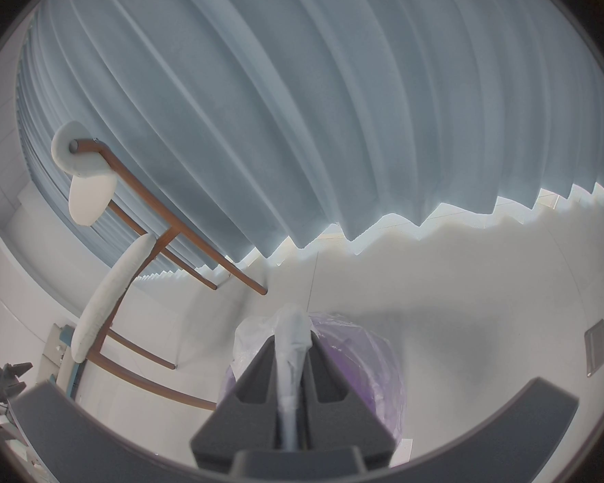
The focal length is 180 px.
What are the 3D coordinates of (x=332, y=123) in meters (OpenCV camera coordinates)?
(0.072, -0.273, 0.366)

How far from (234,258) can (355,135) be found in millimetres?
710

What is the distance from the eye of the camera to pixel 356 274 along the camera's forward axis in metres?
0.526

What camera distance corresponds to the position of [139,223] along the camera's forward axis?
736 mm

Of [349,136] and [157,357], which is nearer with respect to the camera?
[349,136]

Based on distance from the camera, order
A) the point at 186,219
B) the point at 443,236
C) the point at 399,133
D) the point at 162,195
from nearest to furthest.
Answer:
the point at 399,133
the point at 443,236
the point at 162,195
the point at 186,219

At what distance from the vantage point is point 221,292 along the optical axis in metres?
0.777

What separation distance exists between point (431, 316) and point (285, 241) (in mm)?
622

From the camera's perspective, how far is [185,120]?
1.330ft

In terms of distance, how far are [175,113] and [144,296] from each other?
171.3 centimetres

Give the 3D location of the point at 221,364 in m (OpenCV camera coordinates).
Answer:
(-0.279, 0.429, 0.504)

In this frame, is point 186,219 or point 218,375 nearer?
point 218,375

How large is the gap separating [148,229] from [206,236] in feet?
1.385

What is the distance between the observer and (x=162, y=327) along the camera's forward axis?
0.810 meters

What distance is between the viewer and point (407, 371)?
0.290 metres

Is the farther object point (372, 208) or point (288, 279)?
point (288, 279)

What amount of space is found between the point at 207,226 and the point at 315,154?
555 millimetres

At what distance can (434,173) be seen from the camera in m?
0.406

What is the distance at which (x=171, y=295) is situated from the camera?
100.9 centimetres

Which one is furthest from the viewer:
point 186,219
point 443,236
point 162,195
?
point 186,219

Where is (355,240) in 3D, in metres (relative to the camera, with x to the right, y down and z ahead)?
(0.190, -0.002, 0.618)

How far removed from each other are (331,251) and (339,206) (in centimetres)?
20.3

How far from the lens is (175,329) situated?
0.743m
